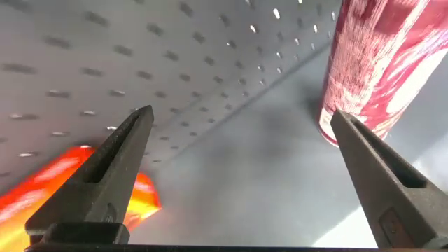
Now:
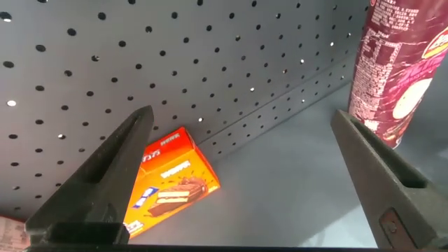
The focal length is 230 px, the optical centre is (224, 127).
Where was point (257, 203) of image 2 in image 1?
[207, 228]
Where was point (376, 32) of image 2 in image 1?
out of view
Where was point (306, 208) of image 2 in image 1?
[270, 233]
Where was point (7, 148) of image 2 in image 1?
out of view
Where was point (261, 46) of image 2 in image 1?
[185, 5]
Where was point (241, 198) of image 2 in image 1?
[187, 222]
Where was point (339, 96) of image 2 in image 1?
[311, 71]
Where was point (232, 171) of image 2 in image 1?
[175, 183]
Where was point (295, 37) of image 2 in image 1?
out of view
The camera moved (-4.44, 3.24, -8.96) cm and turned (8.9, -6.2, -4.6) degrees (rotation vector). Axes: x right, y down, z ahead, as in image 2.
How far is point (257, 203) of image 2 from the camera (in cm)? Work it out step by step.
Same point in image 1: (207, 228)
Lens distortion: small
Corrected for the turn = (207, 228) rotated by (-8.9, 6.2, 4.6) degrees = (221, 273)
Shift in y = 273 - 203 = 70 px
Pixels from centre = 273 - 127 = 146 px
Depth = (focal length × move down - pixels from centre × move ahead) / shift = (230 × 3.24 - 146 × (-8.96)) / 70 = (745.2 - (-1308.16)) / 70 = 2053.36 / 70 = 29.3 cm
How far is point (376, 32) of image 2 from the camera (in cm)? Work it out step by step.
Same point in image 1: out of view, so can't triangulate
Estimated depth ≈ 17.8 cm
